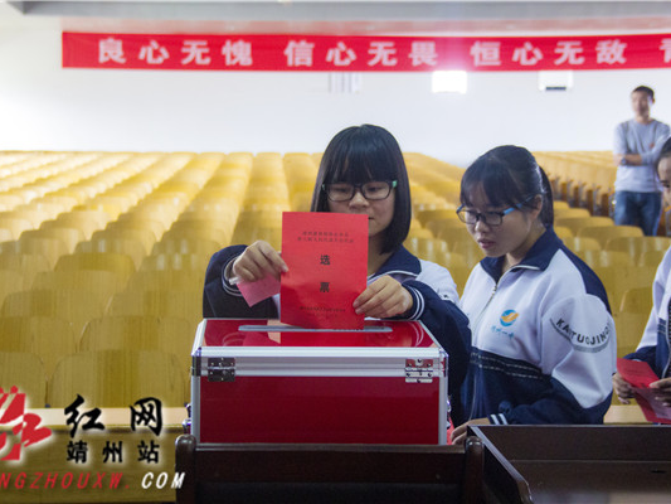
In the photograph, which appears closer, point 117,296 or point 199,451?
point 199,451

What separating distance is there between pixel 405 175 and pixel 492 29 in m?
12.0

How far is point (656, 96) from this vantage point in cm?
1404

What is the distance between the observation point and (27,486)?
1.73 meters

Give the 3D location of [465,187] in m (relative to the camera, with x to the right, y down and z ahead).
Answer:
(0.24, -0.12, 1.36)

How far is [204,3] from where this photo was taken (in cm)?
1115

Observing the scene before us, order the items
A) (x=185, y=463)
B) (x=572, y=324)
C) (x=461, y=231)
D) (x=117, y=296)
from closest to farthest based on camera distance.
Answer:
1. (x=185, y=463)
2. (x=572, y=324)
3. (x=117, y=296)
4. (x=461, y=231)

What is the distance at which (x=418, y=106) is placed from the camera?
14.4 m

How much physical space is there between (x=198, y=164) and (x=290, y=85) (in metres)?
4.06

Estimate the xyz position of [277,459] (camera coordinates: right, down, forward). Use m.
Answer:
(-0.06, 0.23, 0.79)

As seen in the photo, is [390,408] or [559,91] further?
[559,91]

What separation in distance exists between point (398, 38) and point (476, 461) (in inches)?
424

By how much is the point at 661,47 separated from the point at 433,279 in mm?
10725

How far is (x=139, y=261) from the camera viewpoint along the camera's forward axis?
174 inches

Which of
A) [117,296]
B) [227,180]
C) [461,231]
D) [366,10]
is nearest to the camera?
[117,296]

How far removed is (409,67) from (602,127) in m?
5.44

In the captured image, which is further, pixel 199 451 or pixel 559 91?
pixel 559 91

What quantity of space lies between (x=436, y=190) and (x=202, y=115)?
7.89m

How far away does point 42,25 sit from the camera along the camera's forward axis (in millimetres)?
13244

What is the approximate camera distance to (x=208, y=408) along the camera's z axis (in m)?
0.83

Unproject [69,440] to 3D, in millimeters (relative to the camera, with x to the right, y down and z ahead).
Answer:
(-629, 446, 1697)

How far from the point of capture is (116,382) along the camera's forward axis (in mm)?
2338

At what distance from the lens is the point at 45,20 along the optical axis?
12.3 meters
